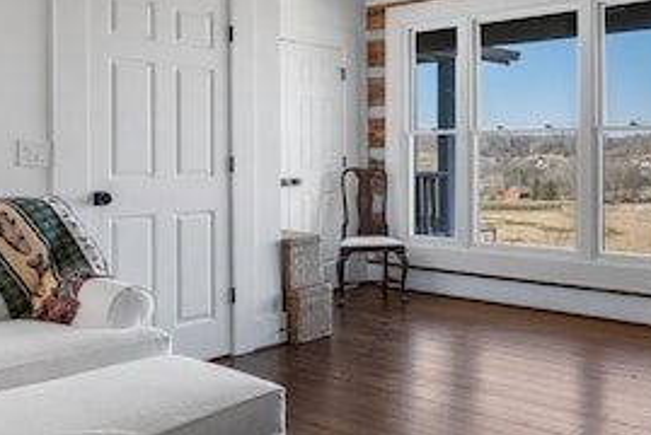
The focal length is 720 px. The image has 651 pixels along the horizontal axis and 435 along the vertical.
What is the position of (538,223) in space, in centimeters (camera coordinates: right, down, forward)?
(162, 4, 524)

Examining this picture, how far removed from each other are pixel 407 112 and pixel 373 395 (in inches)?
120

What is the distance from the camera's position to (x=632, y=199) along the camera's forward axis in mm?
4659

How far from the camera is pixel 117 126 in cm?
375

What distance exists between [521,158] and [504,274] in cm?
90

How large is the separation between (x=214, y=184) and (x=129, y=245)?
569 mm

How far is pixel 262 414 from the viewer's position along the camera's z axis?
218 centimetres

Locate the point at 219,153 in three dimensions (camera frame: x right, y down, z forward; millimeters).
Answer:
(-563, -370, 4147)

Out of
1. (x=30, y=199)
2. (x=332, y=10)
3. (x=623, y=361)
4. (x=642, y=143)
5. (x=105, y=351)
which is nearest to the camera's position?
(x=105, y=351)

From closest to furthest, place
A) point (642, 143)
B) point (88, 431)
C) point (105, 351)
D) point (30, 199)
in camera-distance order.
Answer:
point (88, 431), point (105, 351), point (30, 199), point (642, 143)

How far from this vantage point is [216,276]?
13.8 feet

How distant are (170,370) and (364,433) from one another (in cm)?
104

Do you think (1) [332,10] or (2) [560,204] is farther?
(1) [332,10]

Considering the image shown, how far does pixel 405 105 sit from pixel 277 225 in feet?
6.60

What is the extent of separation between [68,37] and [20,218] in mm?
950

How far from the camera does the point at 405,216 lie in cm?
605

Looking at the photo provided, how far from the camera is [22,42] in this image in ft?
11.3

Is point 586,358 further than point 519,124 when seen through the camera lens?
No

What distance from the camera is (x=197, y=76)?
13.2 ft

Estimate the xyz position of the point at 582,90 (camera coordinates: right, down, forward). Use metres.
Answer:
(1.82, -0.90, 4.80)

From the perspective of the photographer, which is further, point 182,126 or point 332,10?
point 332,10

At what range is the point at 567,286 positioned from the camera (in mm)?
4985

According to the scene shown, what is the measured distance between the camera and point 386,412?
3.27m
